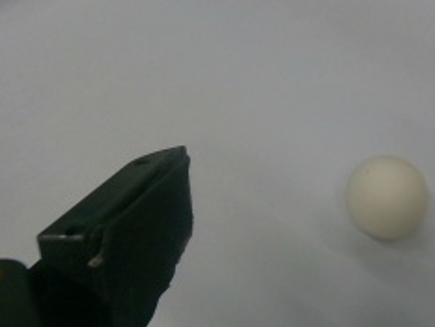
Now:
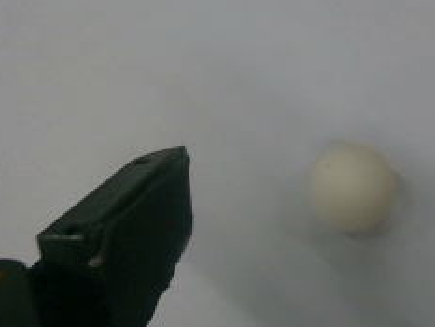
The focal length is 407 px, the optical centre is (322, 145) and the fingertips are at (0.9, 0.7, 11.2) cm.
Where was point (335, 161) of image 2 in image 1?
[372, 168]
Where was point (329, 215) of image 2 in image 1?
[365, 220]
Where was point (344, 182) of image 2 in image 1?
[381, 186]
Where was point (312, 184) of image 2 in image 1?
[351, 191]
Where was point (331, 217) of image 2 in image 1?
[366, 222]
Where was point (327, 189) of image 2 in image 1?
[365, 195]
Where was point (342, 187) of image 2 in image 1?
[379, 192]
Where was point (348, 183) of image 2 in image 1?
[384, 188]
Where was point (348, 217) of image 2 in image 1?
[381, 222]
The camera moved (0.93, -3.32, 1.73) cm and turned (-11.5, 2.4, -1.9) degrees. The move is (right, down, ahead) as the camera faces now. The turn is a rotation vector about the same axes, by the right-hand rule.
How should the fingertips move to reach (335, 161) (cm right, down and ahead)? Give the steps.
Match in image 1: (372, 168)
Lens distortion: small
With the camera's turn undone = (372, 168) rotated by (11.5, -2.4, 1.9) degrees = (356, 87)
Shift in y = 87 - 161 = -74 px
Pixels from centre = 87 - 145 = -58 px
Depth = (focal length · move down - pixels from centre · move ahead) / shift = (407 · (-3.32) - (-58) · 1.73) / (-74) = (-1351.24 - (-100.34)) / (-74) = -1250.9 / (-74) = 16.9 cm
Right of the camera = (x - centre x) · depth / focal length = (335 - 322) · 16.9 / 407 = 0.5 cm
Down from the camera = (y - centre y) · depth / focal length = (161 - 145) · 16.9 / 407 = 0.7 cm
From the fingertips = (right, down, depth) - fingertips = (0.5, 0.7, 16.9) - (0.9, 0.7, 11.2) = (-0.4, 0.0, 5.7) cm
If I closed now, would that point be between the fingertips? no
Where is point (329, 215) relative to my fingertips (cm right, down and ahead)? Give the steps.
Match in image 1: (365, 220)
Lens distortion: small
With the camera's turn undone = (365, 220) rotated by (11.5, -2.4, 1.9) degrees = (346, 138)
Shift in y = 138 - 215 = -77 px
Pixels from centre = 138 - 145 = -7 px
Depth = (focal length · move down - pixels from centre · move ahead) / shift = (407 · (-3.32) - (-7) · 1.73) / (-77) = (-1351.24 - (-12.11)) / (-77) = -1339.13 / (-77) = 17.4 cm
Right of the camera = (x - centre x) · depth / focal length = (329 - 322) · 17.4 / 407 = 0.3 cm
Down from the camera = (y - centre y) · depth / focal length = (215 - 145) · 17.4 / 407 = 3.0 cm
From the fingertips = (right, down, depth) - fingertips = (0.3, 3.0, 17.4) - (0.9, 0.7, 11.2) = (-0.6, 2.3, 6.2) cm
If I closed now, would that point be between the fingertips? no
